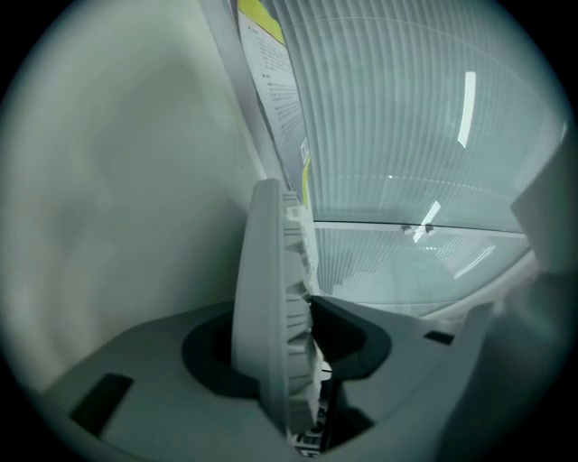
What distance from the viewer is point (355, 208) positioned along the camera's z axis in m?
0.40

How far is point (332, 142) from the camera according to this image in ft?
0.89

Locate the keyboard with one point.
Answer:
[266,299]

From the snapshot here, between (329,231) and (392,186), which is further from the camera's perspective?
(329,231)

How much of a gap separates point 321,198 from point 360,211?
13.7 cm

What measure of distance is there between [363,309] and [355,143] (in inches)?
13.04

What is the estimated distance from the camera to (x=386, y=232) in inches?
17.26

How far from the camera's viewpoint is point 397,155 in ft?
0.81

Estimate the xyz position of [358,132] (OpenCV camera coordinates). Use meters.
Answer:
(0.150, -0.215, 0.240)

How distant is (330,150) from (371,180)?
0.450 ft

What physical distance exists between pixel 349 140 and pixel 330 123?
0.06 meters

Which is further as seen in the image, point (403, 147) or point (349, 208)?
point (349, 208)

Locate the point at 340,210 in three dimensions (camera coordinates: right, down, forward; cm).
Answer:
(16.4, -6.4, 42.0)

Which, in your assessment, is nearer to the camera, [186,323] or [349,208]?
[186,323]

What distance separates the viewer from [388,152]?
9.88 inches

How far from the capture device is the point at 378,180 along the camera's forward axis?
31.1 centimetres

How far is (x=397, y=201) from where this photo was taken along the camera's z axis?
1.118ft

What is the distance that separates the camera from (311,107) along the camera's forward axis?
0.23 meters
